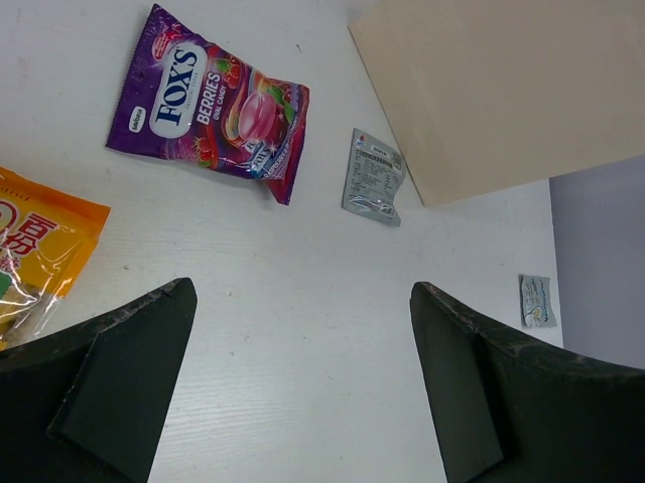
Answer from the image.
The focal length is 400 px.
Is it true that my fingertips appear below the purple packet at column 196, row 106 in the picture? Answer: Yes.
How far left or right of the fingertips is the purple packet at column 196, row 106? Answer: 4.0 inches left.
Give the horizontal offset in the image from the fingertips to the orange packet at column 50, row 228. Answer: 6.3 inches left.
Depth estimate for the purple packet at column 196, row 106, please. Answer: 13.7 inches.
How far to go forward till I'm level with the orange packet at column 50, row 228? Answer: 3.2 inches.
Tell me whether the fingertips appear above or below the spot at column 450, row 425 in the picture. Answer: Above.
